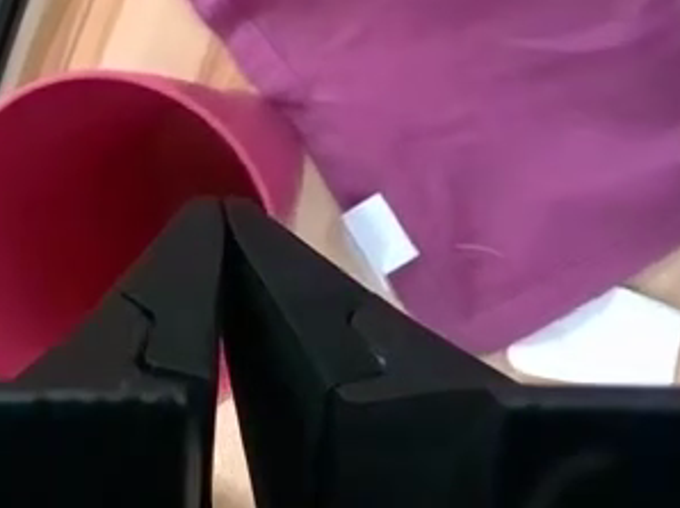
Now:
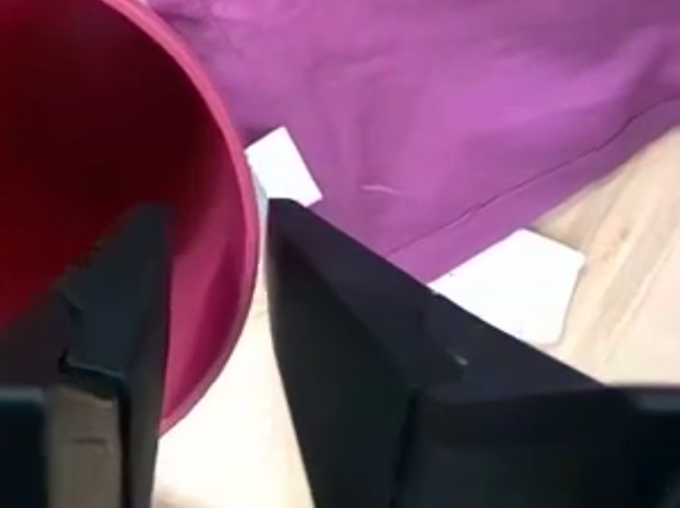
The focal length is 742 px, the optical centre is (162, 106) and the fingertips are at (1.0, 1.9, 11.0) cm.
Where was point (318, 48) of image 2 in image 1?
[404, 125]
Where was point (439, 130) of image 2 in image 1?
[524, 193]
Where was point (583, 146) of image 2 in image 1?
[670, 204]
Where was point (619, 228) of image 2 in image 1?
out of view
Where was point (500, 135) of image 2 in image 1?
[586, 195]
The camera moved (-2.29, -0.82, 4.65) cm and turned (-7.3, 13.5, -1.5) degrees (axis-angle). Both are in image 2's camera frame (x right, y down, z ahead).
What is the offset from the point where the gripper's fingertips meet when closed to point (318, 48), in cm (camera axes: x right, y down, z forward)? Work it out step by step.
Match in image 1: (404, 125)
Lens distortion: small
Without the rotation = (404, 125) rotated by (7.3, -13.5, 1.5) degrees = (222, 35)
Shift in x = 222 - 318 = -96 px
Pixels from centre = 222 - 162 = 60 px
Depth = (focal length · move right - pixels from centre · move ahead) / shift = (742 · (-2.29) - 60 · 4.65) / (-96) = (-1699.18 - 279) / (-96) = -1978.18 / (-96) = 20.6 cm
Right of the camera = (x - centre x) · depth / focal length = (318 - 162) · 20.6 / 742 = 4.3 cm
Down from the camera = (y - centre y) · depth / focal length = (48 - 106) · 20.6 / 742 = -1.6 cm
From the fingertips = (right, down, depth) - fingertips = (4.3, -1.6, 20.6) - (1.0, 1.9, 11.0) = (3.3, -3.5, 9.6) cm
Between the fingers? no
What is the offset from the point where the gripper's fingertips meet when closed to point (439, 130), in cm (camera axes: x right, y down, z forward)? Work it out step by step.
Match in image 1: (524, 193)
Lens distortion: small
Without the rotation = (524, 193) rotated by (7.3, -13.5, 1.5) degrees = (324, 101)
Shift in x = 324 - 439 = -115 px
Pixels from centre = 324 - 162 = 162 px
Depth = (focal length · move right - pixels from centre · move ahead) / shift = (742 · (-2.29) - 162 · 4.65) / (-115) = (-1699.18 - 753.3) / (-115) = -2452.48 / (-115) = 21.3 cm
Right of the camera = (x - centre x) · depth / focal length = (439 - 162) · 21.3 / 742 = 8.0 cm
Down from the camera = (y - centre y) · depth / focal length = (130 - 106) · 21.3 / 742 = 0.7 cm
From the fingertips = (right, down, depth) - fingertips = (8.0, 0.7, 21.3) - (1.0, 1.9, 11.0) = (7.0, -1.2, 10.3) cm
Between the fingers? no
